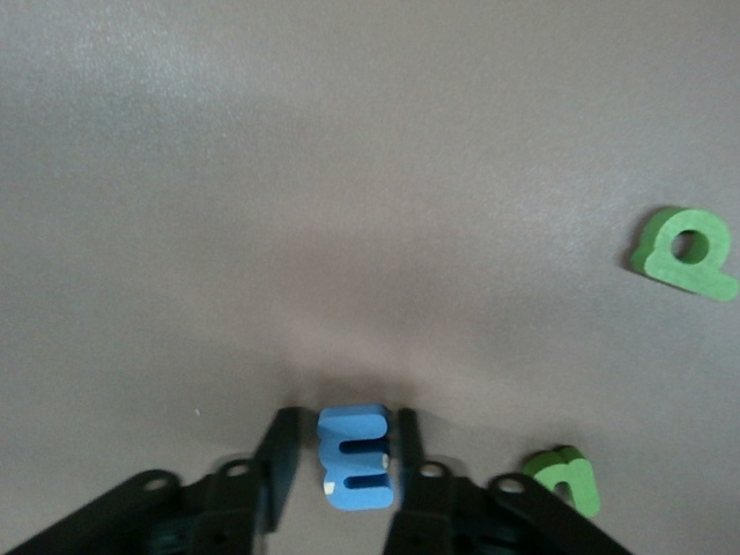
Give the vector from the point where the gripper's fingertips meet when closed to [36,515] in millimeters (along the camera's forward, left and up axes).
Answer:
(0, 114, -24)

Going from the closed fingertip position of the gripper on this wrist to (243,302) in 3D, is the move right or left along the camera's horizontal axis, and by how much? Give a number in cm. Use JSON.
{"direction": "left", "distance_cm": 3.3}

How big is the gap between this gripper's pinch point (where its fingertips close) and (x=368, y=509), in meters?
0.02

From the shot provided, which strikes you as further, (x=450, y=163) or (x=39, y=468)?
(x=39, y=468)

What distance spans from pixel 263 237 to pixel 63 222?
0.06 m

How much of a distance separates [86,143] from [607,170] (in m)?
0.16

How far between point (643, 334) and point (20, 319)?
0.689 ft

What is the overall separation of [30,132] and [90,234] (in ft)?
0.11

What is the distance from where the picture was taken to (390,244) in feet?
0.47

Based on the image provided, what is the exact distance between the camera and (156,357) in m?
0.15

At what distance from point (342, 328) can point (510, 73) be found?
9.5 cm

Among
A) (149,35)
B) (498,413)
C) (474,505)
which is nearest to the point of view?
(474,505)

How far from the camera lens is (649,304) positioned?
0.488ft

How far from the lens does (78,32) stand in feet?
0.43

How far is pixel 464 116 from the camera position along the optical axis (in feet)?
0.45

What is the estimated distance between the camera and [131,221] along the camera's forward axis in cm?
14.2

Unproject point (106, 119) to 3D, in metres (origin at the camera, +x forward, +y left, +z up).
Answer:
(0.136, 0.082, 0.050)

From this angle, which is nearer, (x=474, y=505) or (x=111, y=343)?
(x=474, y=505)

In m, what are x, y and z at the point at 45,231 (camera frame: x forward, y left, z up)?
(0.143, 0.106, 0.016)

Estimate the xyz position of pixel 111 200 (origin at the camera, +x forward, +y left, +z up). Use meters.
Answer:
(0.141, 0.083, 0.026)

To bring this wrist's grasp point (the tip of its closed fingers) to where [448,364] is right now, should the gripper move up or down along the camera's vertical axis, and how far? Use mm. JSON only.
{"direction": "up", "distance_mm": 34}

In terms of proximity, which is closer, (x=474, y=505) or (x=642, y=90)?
(x=474, y=505)

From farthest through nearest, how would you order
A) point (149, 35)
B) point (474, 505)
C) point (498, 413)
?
point (498, 413) → point (149, 35) → point (474, 505)

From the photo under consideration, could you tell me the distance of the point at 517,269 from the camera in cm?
14.6

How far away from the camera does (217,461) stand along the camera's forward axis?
0.16 meters

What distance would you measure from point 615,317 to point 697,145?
5.9 centimetres

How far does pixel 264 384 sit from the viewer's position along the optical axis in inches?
6.06
